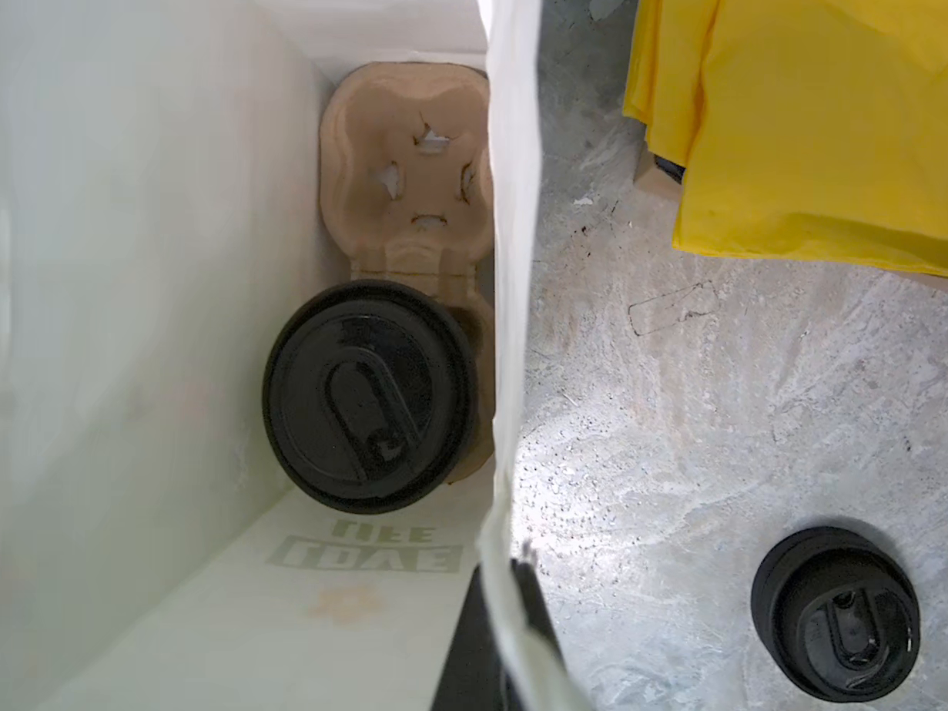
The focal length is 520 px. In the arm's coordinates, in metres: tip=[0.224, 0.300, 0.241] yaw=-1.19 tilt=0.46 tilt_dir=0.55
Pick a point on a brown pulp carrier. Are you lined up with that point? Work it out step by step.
Brown pulp carrier: pixel (410, 160)
Spot straight below the gripper: (526, 375)
Gap right in the image ≈ -0.056 m
Gap up in the image ≈ 0.112 m
Image right, in the arm's axes = (cos(yaw), sin(yaw)) = (cos(-1.19), sin(-1.19)) = (0.372, -0.928)
Image up, in the arm's axes = (-sin(yaw), cos(yaw)) = (0.928, 0.372)
Move = gap right · image right + gap up · image up = -0.056 · (0.372, -0.928) + 0.112 · (0.928, 0.372) = (0.083, 0.094) m
Target = tip + move = (0.224, 0.300) + (0.083, 0.094) = (0.307, 0.394) m
Length of the move = √(0.083² + 0.094²) = 0.125 m
Lined up (within 0.02 m)? 0.125 ≥ 0.02, so no
